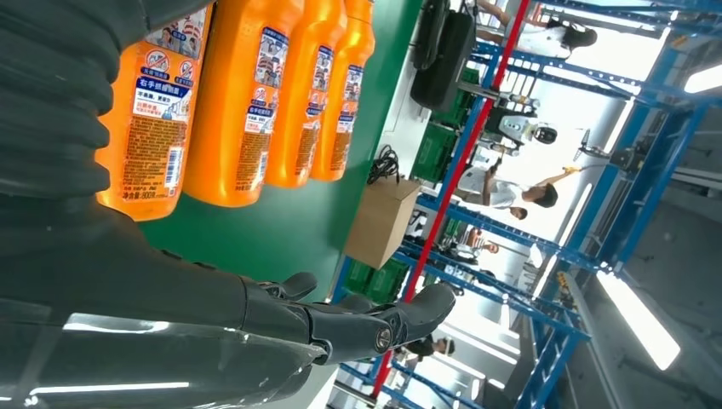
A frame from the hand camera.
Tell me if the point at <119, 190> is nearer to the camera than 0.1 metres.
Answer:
Nope.
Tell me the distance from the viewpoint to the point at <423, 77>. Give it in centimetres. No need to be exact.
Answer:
Roughly 102 centimetres.
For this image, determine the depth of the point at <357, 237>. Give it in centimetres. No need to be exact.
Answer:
Roughly 102 centimetres.
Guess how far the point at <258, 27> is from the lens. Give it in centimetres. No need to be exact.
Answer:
Roughly 32 centimetres.
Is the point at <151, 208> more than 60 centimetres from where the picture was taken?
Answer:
Nope.
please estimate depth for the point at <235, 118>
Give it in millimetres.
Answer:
Roughly 341 millimetres.
